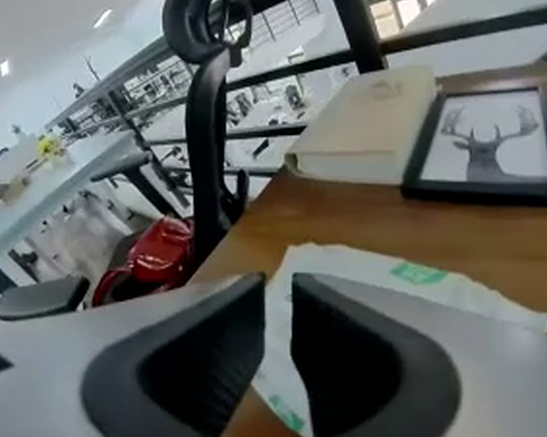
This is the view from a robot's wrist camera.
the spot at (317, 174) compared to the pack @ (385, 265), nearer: the pack @ (385, 265)
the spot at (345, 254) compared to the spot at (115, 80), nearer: the spot at (345, 254)
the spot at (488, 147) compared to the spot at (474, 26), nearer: the spot at (488, 147)
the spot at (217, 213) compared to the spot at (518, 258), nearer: the spot at (518, 258)
